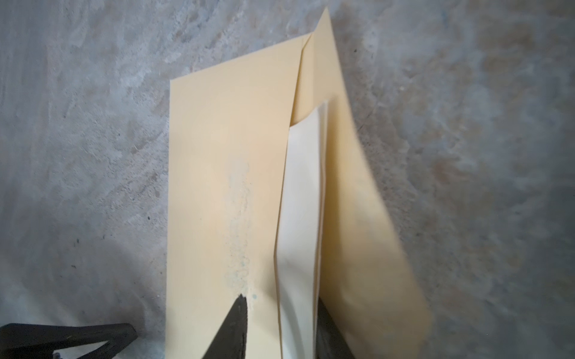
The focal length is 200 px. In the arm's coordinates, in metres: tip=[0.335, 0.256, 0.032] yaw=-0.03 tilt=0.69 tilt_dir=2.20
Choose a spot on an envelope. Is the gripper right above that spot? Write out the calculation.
Envelope: pixel (236, 103)
Spot straight below the gripper: (284, 298)
Gap right in the picture ≈ -0.032 m
Gap up in the picture ≈ 0.104 m
Picture right, in the arm's axes = (cos(yaw), sin(yaw)) = (cos(-0.03), sin(-0.03)) = (1.000, -0.030)
Picture up, in the arm's axes = (-sin(yaw), cos(yaw)) = (0.030, 1.000)
Move = gap right × picture right + gap up × picture up = -0.032 × (1.000, -0.030) + 0.104 × (0.030, 1.000) = (-0.029, 0.105) m
Target = tip + move = (0.335, 0.256) + (-0.029, 0.105) = (0.306, 0.361) m
Length of the move = √((-0.029)² + 0.105²) = 0.109 m
Lined up (within 0.02 m)? 0.109 ≥ 0.02, so no
